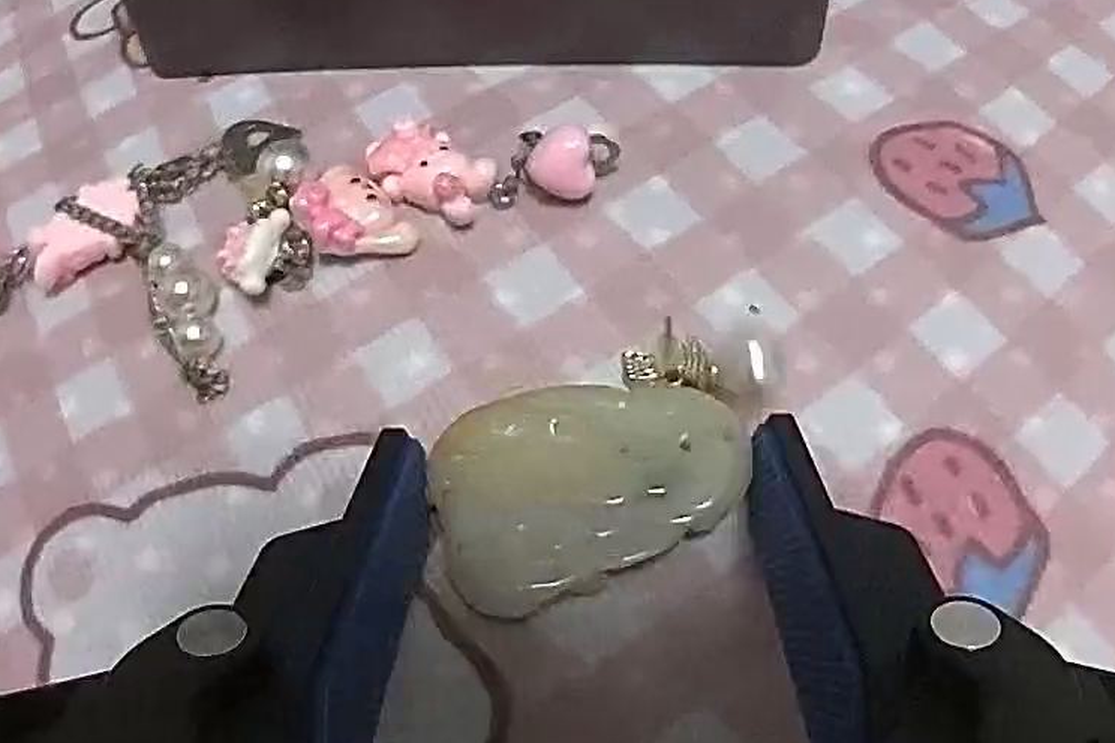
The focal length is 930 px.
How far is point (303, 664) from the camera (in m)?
0.08
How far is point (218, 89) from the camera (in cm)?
18.1
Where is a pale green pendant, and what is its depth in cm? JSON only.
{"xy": [582, 490], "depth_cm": 11.9}
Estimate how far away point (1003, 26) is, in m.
0.18
